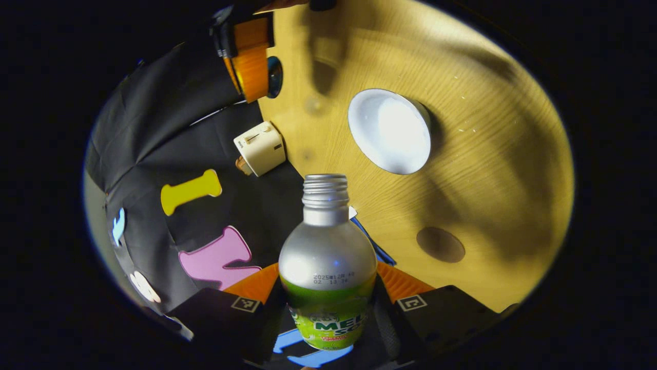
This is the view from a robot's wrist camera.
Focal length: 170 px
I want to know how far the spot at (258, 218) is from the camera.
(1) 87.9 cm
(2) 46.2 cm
2

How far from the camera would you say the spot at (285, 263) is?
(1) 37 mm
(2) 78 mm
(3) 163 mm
2

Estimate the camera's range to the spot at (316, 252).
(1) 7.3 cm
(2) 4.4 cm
1

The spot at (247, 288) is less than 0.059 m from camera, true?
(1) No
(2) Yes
1

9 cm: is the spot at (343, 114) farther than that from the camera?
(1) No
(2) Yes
2

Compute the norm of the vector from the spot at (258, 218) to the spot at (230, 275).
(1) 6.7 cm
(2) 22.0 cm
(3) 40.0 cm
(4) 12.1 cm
2

